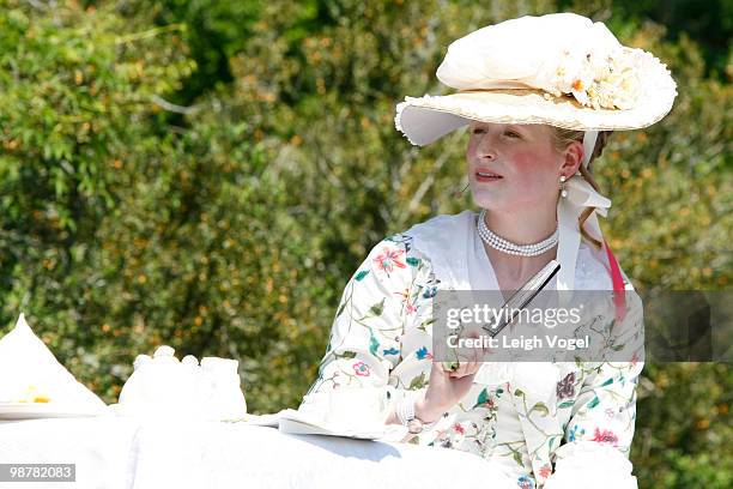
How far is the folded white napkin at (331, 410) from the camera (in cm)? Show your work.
Opposite edges: (288, 416), (385, 421)
Real size ≈ 18.2 cm
Apparent size = √((385 - 288)² + (421 - 416)²) = 97 px
Focal length ≈ 3030 px
Depth = focal length · real size / apparent size = 3030 · 18.2 / 97 = 568.5 cm
